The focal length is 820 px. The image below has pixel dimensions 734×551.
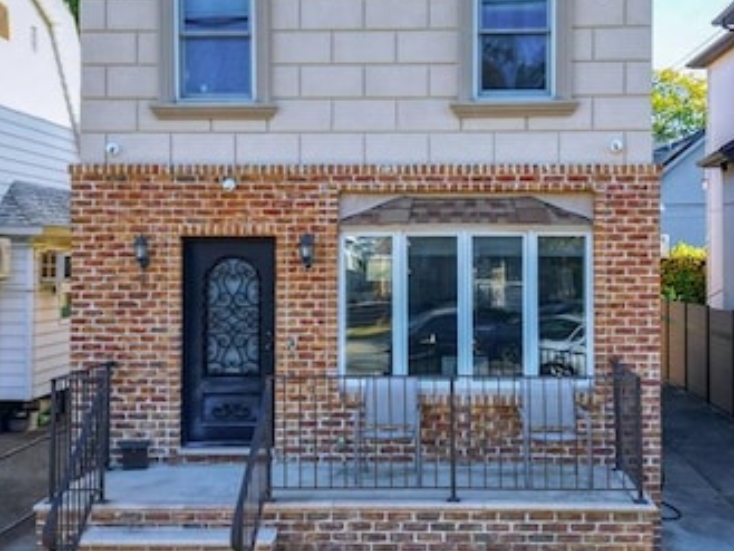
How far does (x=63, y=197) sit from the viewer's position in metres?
14.1

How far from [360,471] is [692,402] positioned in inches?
375

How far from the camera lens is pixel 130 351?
7573 mm

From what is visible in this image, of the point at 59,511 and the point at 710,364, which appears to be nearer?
the point at 59,511

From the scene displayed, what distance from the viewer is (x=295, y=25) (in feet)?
24.2

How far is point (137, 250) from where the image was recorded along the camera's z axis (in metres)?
7.49

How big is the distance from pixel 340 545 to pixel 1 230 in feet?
27.0

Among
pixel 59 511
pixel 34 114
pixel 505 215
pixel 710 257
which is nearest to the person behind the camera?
pixel 59 511

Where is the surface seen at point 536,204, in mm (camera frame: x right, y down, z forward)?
(1535, -652, 7361)

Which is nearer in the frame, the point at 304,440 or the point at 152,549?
the point at 152,549

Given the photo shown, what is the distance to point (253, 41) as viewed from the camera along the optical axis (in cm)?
746

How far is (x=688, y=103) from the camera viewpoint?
4419 centimetres

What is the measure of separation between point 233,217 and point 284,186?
0.55 meters

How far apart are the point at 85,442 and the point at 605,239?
469cm

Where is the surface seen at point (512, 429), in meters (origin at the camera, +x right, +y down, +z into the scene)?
(1.31, 1.37, 7.45)

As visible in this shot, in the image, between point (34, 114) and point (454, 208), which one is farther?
point (34, 114)

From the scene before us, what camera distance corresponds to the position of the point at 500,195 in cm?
737

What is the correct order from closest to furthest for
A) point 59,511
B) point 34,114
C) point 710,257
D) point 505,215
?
point 59,511, point 505,215, point 34,114, point 710,257

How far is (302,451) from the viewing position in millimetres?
7506

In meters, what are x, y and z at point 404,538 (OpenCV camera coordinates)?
(0.29, 1.98, 6.36)

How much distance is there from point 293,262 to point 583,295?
265 cm

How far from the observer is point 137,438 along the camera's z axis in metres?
7.55

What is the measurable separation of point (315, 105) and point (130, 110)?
1.70 m
